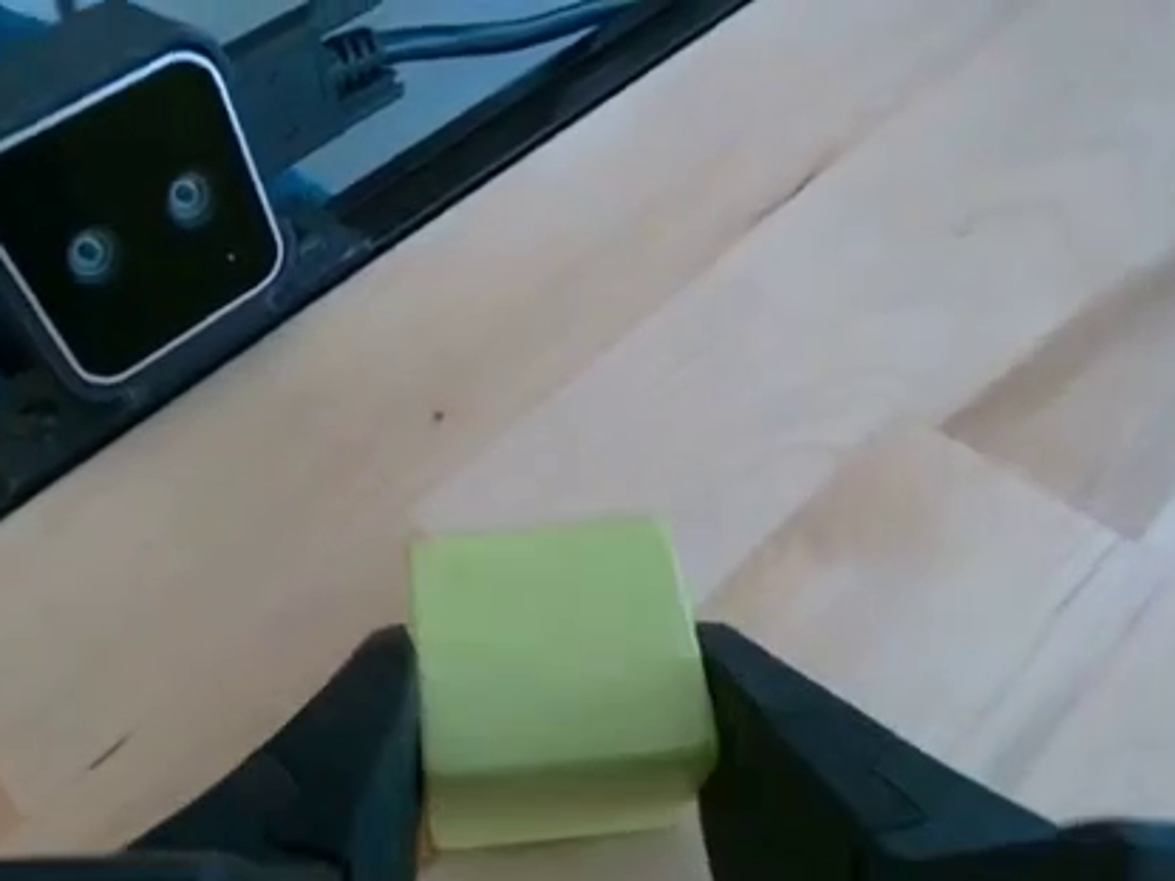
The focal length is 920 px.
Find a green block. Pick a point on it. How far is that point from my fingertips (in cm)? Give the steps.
Where the fingertips would meet: at (547, 670), depth ≈ 10.9 cm
Green block: at (559, 681), depth ≈ 9.5 cm
Ahead = object depth - fingertip depth = 9.5 - 10.9 = -1.4 cm
Right of the fingertips ≈ 0.0 cm
Down from the fingertips ≈ -0.1 cm
Straight-line distance = √(ahead² + right² + down²) = √((-1.4)² + 0.0² + (-0.1)²) = 1.4 cm
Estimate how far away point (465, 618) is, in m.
0.100
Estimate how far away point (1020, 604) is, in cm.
12.5
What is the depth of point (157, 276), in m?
0.152
